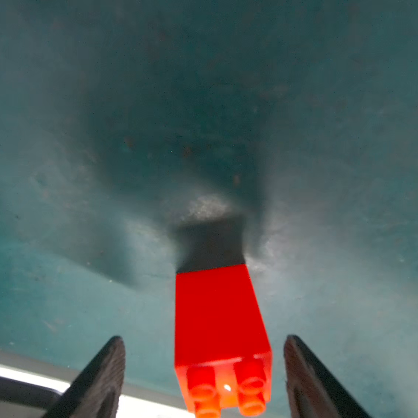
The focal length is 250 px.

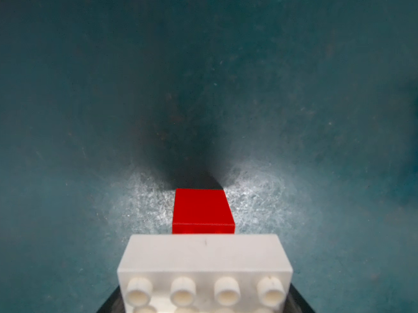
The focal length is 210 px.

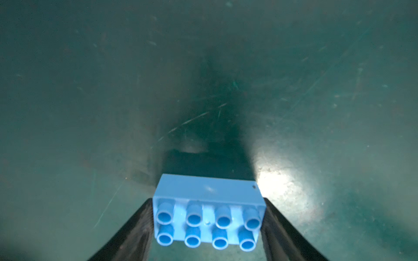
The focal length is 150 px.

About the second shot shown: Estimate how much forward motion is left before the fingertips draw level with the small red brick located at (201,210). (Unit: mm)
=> 33 millimetres
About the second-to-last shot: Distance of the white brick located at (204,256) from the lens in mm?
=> 80 millimetres
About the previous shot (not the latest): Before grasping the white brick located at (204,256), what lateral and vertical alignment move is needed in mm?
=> right 1 millimetre and up 28 millimetres
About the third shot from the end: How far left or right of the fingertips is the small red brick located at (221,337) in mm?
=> right 6 millimetres
